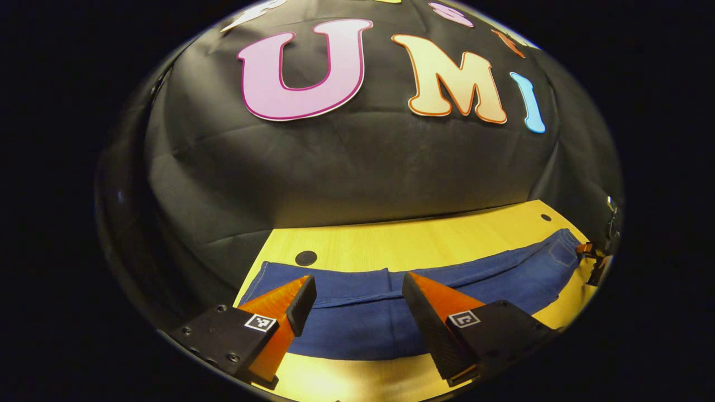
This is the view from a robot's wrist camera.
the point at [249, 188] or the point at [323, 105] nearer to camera The point at [323, 105]
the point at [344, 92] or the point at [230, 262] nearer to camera The point at [344, 92]
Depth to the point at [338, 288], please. 154 millimetres
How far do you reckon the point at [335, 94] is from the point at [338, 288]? 210 millimetres
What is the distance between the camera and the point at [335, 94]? 137 millimetres
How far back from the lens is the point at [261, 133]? 156 millimetres
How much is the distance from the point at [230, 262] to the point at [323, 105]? 324 millimetres
